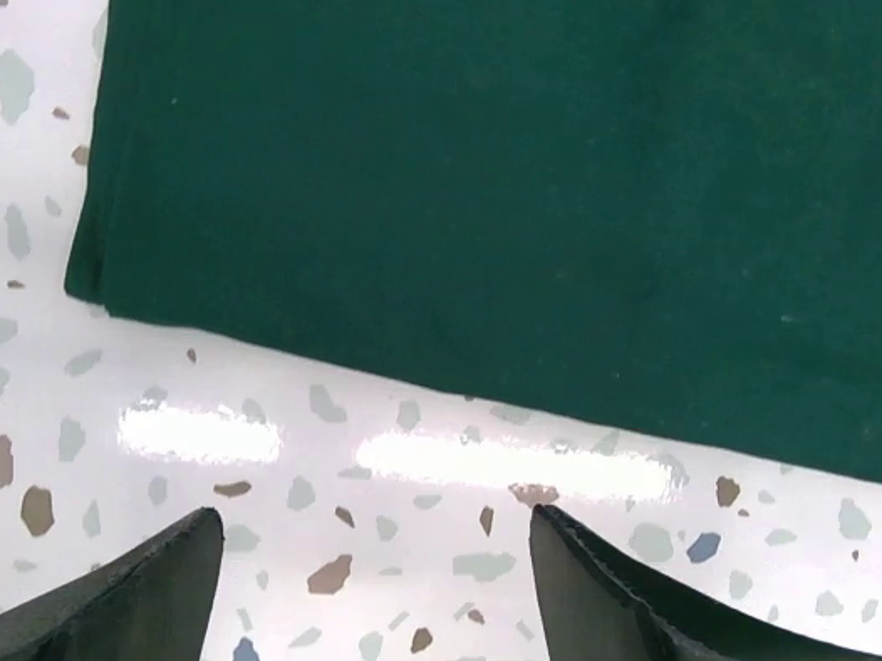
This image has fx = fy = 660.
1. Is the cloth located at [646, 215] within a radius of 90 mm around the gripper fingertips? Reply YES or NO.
NO
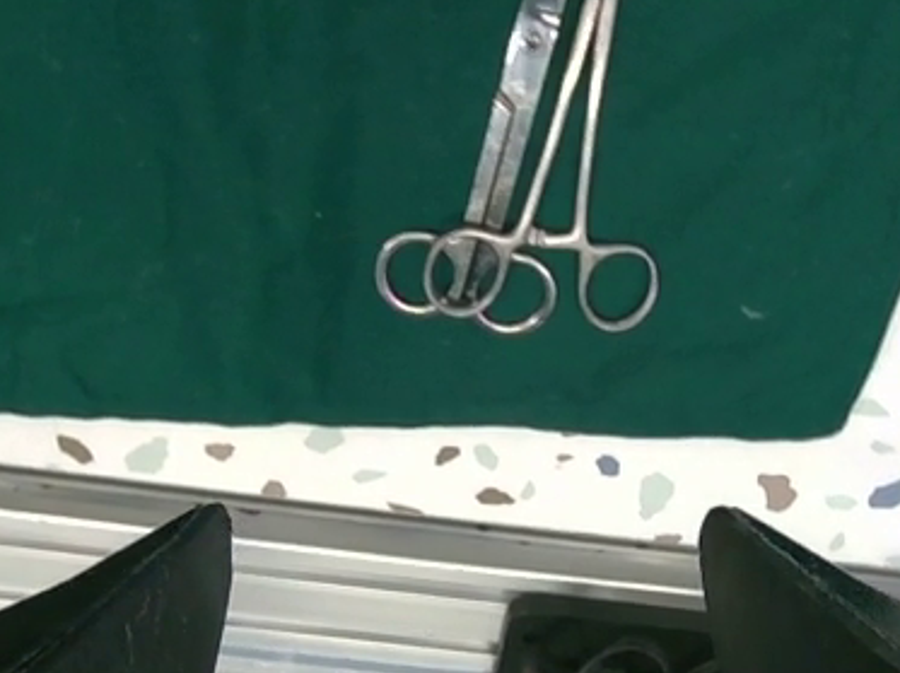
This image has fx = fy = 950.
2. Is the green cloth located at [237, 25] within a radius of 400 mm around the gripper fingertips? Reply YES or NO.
YES
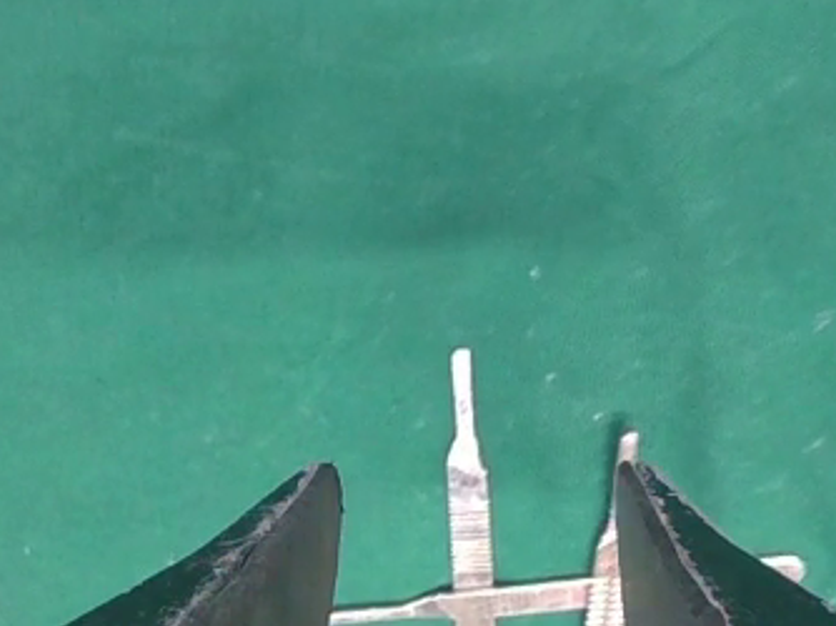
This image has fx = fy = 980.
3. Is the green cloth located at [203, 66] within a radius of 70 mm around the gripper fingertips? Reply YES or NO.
NO
